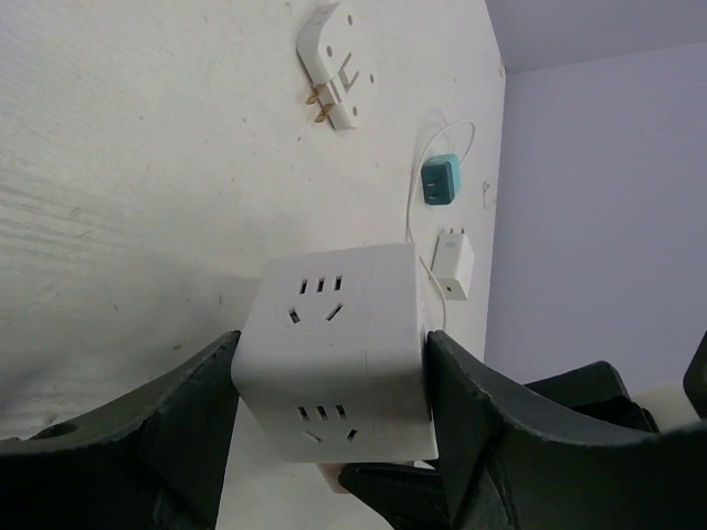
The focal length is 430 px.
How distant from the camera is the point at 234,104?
0.660 feet

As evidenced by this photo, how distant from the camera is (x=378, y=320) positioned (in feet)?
0.429

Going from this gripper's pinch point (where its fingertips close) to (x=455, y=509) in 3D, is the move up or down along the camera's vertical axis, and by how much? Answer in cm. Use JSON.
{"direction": "down", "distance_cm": 3.7}

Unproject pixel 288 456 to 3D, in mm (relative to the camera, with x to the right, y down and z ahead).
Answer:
(-25, 66, 151)

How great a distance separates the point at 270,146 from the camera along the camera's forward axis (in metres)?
0.225

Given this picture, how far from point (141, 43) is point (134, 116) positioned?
2.8 cm

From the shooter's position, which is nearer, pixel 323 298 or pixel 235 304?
pixel 323 298

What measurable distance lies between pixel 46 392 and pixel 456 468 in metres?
0.128

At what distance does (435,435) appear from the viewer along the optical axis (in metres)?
0.135

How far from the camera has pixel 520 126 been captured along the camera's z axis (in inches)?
31.94

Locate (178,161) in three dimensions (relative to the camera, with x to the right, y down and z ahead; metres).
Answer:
(-0.075, -0.044, 0.176)

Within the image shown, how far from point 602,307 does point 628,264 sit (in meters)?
0.080

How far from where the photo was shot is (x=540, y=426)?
71 mm

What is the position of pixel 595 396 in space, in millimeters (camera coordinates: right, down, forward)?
(104, 57, 189)

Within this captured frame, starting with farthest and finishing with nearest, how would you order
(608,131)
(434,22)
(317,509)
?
(608,131) > (434,22) > (317,509)

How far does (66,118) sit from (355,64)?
0.584 ft

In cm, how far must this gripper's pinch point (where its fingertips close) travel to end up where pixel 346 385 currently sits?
2.6

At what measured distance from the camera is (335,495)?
11.79 inches

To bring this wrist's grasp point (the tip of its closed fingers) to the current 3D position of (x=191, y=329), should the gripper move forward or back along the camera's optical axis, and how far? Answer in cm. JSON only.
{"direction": "forward", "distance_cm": 3.6}

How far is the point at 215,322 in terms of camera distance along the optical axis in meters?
0.197

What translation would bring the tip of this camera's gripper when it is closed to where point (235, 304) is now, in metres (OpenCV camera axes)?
(-0.052, -0.007, 0.060)

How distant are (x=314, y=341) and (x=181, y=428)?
4.6 centimetres

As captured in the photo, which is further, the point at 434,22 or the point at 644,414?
the point at 434,22

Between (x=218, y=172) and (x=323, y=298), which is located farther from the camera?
(x=218, y=172)

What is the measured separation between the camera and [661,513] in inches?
1.62

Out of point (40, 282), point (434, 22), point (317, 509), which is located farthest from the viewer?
point (434, 22)

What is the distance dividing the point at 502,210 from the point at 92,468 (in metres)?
0.808
